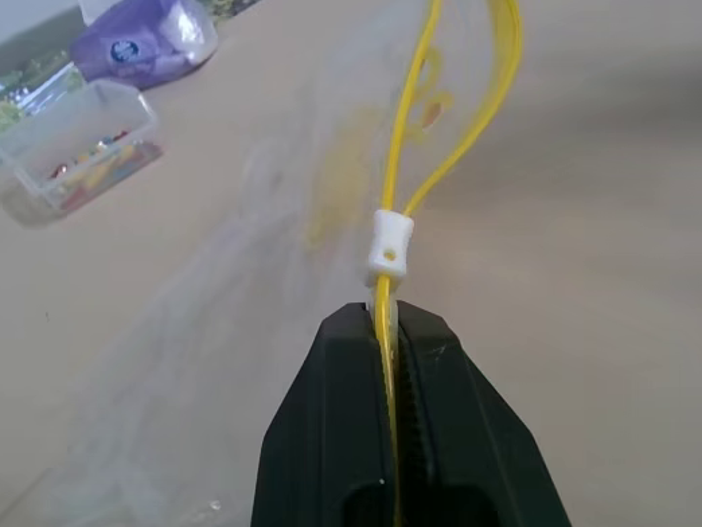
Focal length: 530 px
Operator: How far is the surface at (8,516) located from the surface at (84,507)? No need to be exact.
Robot: 3 centimeters
Operator: Guess how far the surface at (425,389) is from the lens. No need to be exact.
Robot: 7 centimeters
Operator: Farther one, the surface at (182,57) or the surface at (187,291)?
Robot: the surface at (182,57)
Operator: Tell me the depth offset from the surface at (120,145) to the surface at (12,70). No need to be exact.
Robot: 26 centimeters
Operator: What's the camera's distance to the surface at (84,507)? No need to be exact.
Robot: 15 centimeters
Operator: What's the range from the camera to the surface at (8,516)? No need to be exact.
Robot: 16 centimeters
